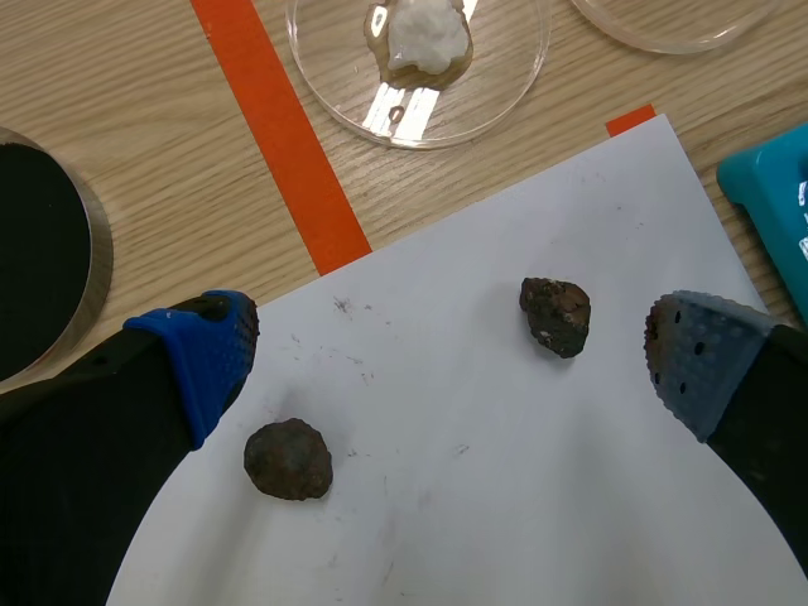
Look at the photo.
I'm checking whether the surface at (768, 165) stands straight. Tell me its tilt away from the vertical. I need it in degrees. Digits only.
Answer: 85
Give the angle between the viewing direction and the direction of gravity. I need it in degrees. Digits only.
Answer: 6
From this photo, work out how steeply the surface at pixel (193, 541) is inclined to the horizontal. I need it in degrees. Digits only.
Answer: 0
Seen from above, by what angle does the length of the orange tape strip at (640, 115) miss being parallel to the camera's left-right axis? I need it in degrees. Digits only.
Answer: 27
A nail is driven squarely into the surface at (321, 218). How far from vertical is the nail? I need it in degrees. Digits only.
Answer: 0
